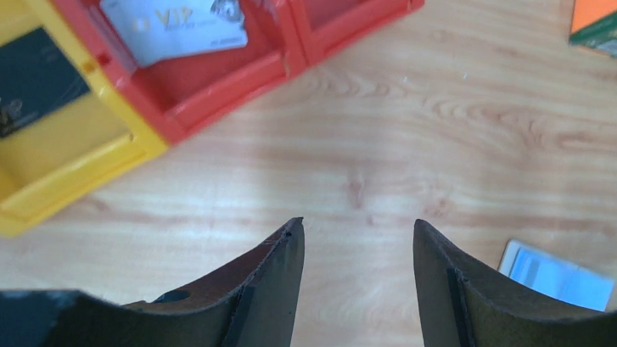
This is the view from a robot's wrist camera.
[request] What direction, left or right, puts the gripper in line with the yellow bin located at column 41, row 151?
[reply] left
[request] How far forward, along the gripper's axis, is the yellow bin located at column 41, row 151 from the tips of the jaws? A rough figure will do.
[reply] roughly 0.11 m
